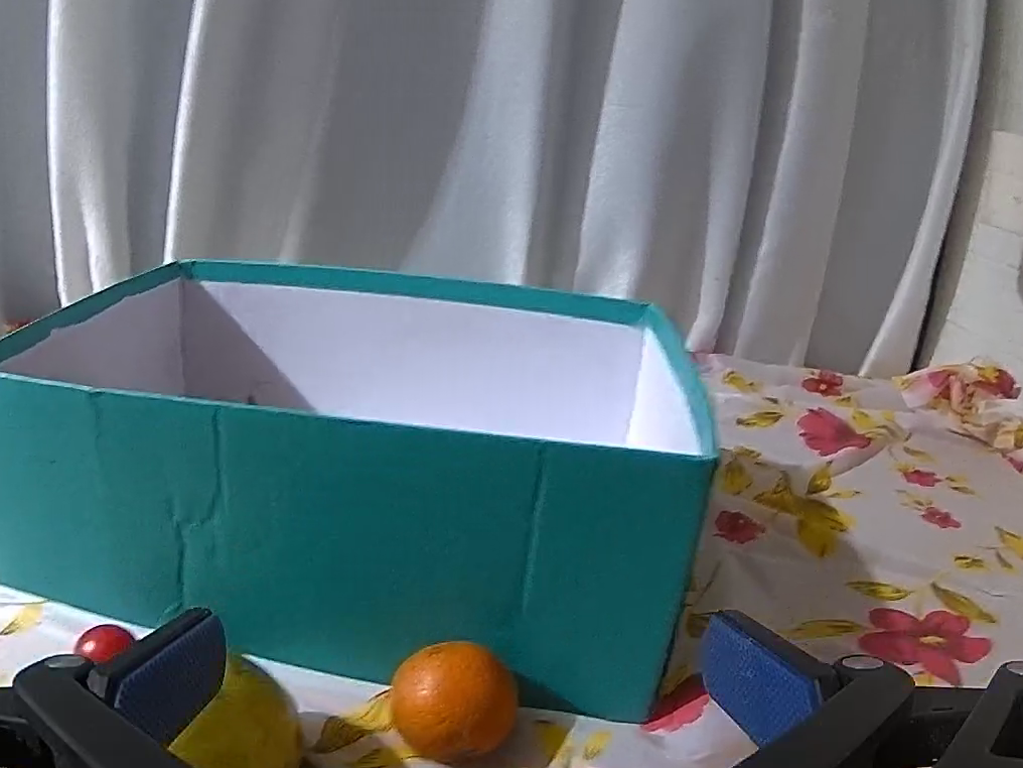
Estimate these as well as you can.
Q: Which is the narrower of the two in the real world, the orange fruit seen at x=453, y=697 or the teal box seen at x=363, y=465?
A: the orange fruit
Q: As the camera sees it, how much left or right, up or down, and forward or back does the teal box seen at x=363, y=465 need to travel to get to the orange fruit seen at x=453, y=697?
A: right 27 millimetres / down 72 millimetres / back 5 millimetres
